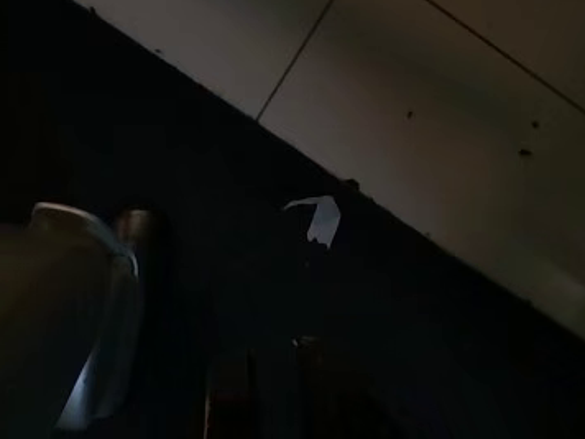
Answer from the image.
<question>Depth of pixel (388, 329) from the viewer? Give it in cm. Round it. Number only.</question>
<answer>64</answer>
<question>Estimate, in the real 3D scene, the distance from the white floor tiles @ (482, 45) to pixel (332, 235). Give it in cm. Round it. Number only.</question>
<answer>22</answer>
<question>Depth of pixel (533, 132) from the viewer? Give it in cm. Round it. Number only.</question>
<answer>64</answer>
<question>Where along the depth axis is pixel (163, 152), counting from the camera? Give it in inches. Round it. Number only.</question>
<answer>25</answer>
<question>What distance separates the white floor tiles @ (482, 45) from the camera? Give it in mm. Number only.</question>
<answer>636</answer>
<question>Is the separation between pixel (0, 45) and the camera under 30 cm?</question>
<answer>No.</answer>
